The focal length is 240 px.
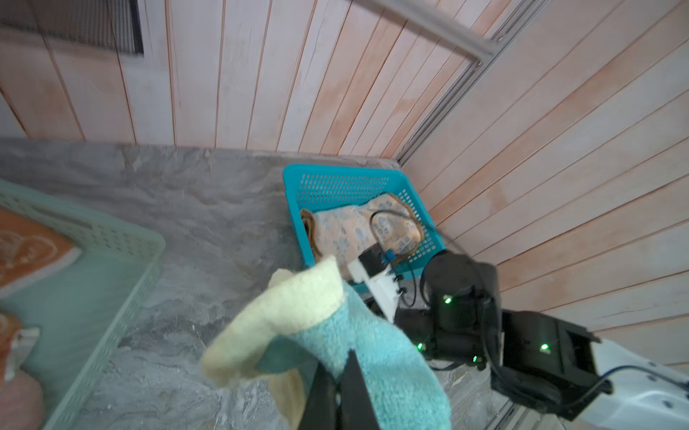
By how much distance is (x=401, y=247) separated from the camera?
575 millimetres

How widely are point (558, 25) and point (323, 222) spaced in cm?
67.6

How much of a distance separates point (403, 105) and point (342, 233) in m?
0.417

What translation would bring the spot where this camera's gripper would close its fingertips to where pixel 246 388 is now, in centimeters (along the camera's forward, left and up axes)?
(26.2, 13.3, -18.0)

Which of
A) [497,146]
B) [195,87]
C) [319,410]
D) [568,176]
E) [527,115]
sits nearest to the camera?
[319,410]

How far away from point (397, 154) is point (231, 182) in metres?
0.606

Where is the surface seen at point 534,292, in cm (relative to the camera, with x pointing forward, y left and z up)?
(63.5, -52.0, -17.5)

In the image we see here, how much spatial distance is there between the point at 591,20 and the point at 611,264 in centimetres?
48.4

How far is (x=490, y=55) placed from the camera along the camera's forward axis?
618mm

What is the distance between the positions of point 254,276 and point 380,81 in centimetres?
52.4

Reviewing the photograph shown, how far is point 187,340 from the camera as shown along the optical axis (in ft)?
1.159

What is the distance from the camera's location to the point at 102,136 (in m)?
0.440

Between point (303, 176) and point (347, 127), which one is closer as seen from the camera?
point (303, 176)

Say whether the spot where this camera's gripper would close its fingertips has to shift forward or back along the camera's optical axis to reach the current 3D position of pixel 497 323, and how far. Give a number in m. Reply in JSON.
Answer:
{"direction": "forward", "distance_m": 0.146}

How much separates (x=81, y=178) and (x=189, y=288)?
25.1 cm

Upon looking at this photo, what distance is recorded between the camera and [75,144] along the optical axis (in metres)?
0.422

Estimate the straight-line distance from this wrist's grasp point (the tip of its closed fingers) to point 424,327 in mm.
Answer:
241

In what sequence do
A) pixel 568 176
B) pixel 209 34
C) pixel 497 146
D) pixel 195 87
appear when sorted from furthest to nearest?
pixel 497 146, pixel 568 176, pixel 195 87, pixel 209 34

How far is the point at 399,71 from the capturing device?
0.605 meters

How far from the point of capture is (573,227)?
1.841 ft

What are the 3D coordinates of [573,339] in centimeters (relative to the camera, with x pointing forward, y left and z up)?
(24.9, -24.6, -11.4)

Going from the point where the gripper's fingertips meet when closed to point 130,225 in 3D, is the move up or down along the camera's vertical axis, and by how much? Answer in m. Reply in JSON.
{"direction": "up", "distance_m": 0.045}

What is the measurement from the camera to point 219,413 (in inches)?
12.98

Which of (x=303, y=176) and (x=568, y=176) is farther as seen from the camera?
(x=568, y=176)

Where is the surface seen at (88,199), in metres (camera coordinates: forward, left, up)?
(0.389, 0.402, 0.034)

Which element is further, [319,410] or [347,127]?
[347,127]

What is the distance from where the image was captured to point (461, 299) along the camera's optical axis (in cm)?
24.2
